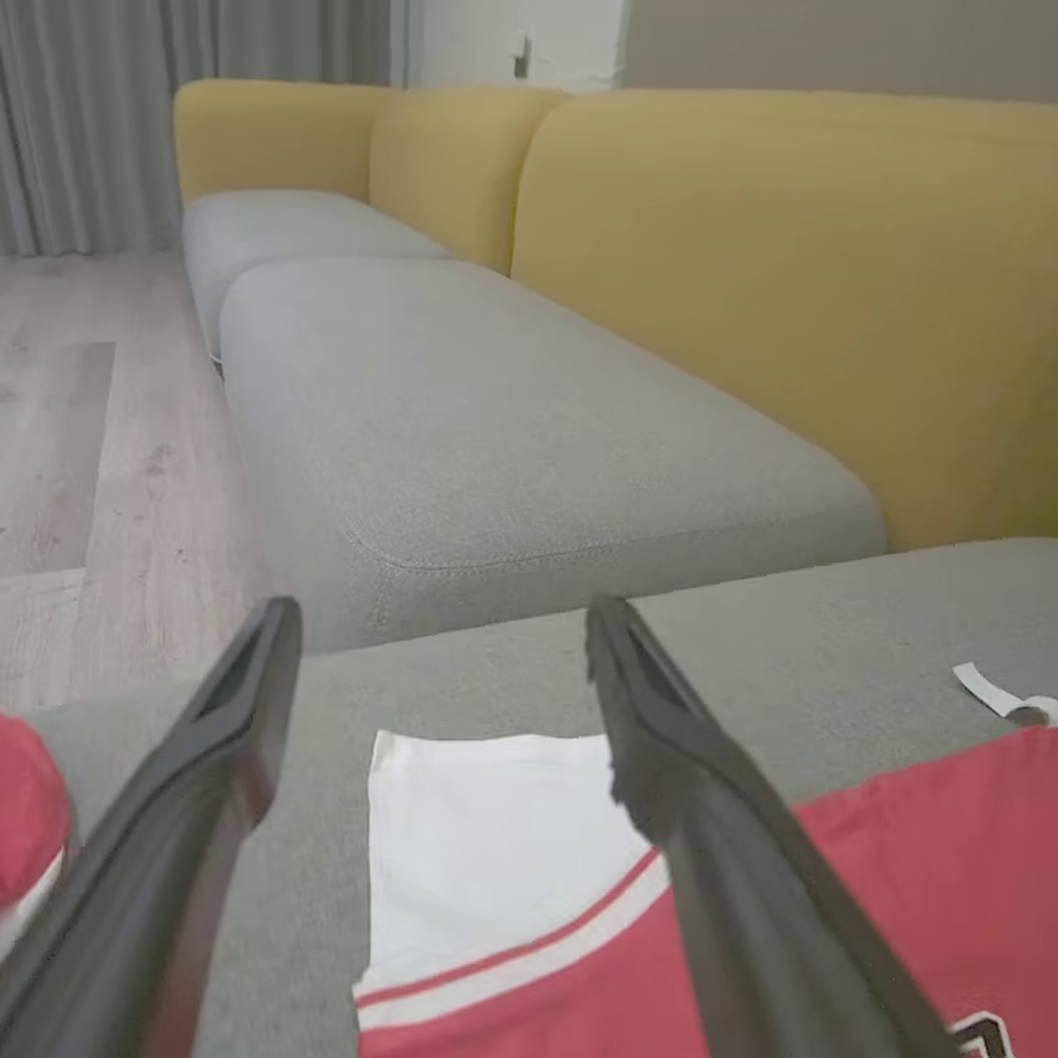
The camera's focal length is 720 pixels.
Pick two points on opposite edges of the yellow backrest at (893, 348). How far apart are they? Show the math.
Real span ~ 44.1 cm
Endpoints: (884, 511), (908, 99)
Span in pixels = sqrt((908 - 884)**2 + (511 - 99)**2) = 413 px
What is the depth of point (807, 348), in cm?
82.9
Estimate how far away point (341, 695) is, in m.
0.376
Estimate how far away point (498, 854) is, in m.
0.290
